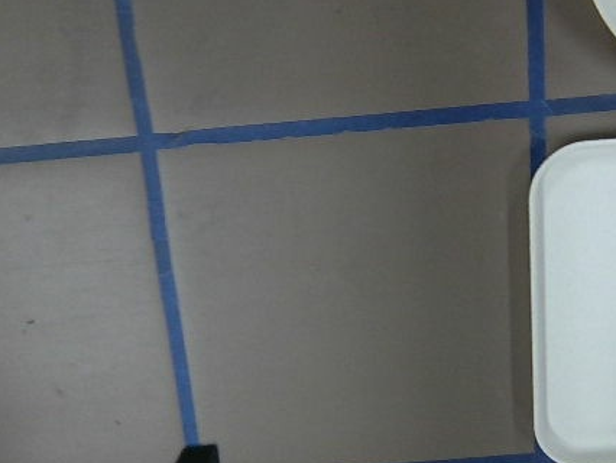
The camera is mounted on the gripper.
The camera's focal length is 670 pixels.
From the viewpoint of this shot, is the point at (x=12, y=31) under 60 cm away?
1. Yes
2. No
1

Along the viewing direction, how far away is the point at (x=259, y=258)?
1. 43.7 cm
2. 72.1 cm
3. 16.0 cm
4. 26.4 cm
1

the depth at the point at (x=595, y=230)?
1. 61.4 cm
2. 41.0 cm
2

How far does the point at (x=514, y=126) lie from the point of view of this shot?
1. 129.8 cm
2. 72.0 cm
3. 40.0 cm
3

